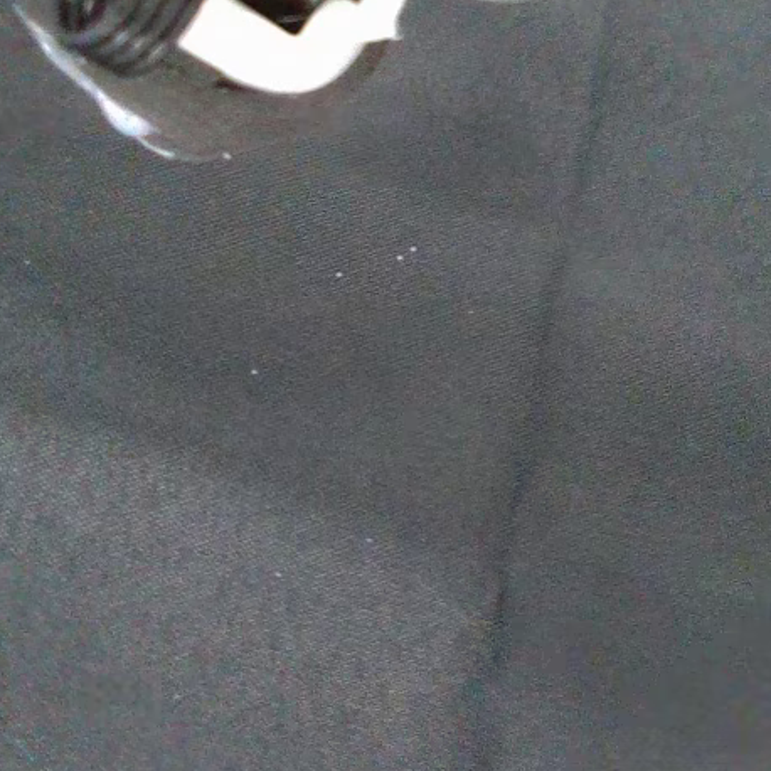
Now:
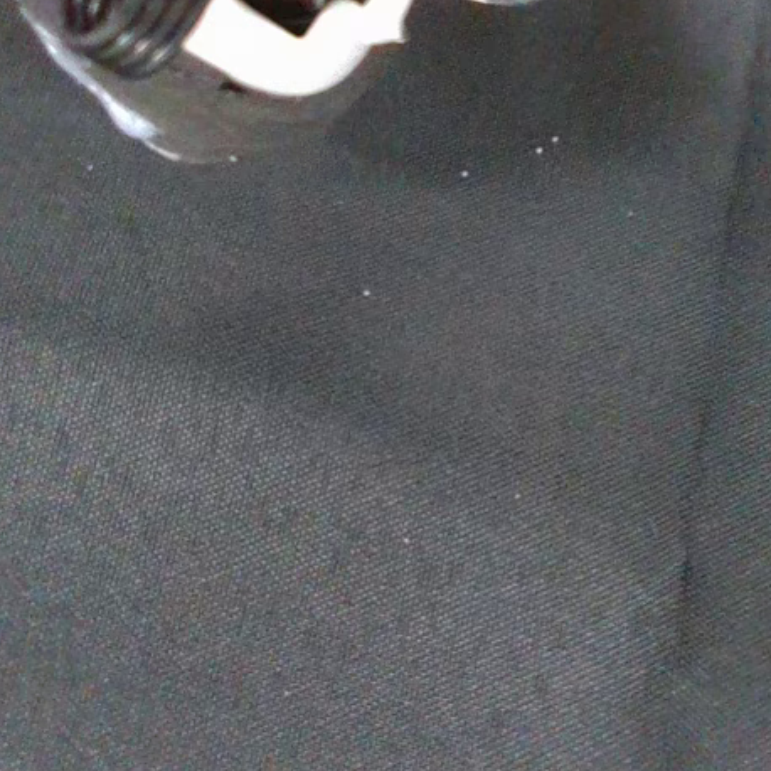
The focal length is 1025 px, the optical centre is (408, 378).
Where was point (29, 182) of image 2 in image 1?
out of view
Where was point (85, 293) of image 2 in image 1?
[21, 369]
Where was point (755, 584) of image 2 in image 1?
[552, 611]
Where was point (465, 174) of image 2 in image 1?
[338, 277]
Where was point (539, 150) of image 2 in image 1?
[399, 260]
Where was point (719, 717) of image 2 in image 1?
[519, 716]
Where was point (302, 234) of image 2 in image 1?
[203, 324]
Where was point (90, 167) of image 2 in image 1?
[28, 264]
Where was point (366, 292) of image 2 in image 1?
[254, 372]
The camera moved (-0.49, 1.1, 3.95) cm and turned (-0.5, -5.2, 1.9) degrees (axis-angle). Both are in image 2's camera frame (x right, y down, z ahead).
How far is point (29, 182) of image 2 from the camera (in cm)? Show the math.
Same point in image 1: out of view, so can't triangulate
Estimated depth ≈ 15.1 cm
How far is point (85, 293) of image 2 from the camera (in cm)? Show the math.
Same point in image 1: (21, 369)
Lens distortion: small
Corrected for the turn = (21, 369) rotated by (0.5, 5.2, -1.9) degrees = (124, 371)
Parallax in y = 371 − 293 = 78 px
Pixels from centre = 371 − 378 = -7 px
Depth = (focal length × move down − pixels from centre × move ahead) / parallax = (1025 × 1.1 − (-7) × 3.95) / 78 = (1127.5 − (-27.65)) / 78 = 1155.15 / 78 = 14.8 cm
